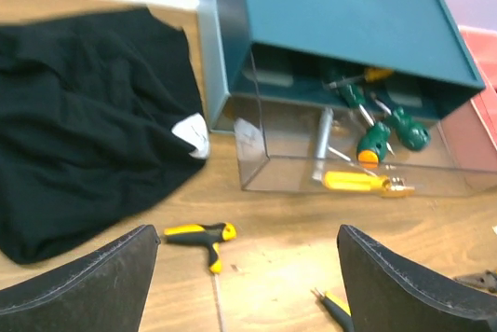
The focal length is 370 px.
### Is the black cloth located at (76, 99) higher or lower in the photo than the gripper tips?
higher

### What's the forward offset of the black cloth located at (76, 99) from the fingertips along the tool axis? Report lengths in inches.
8 in

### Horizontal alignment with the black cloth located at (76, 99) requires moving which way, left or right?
left

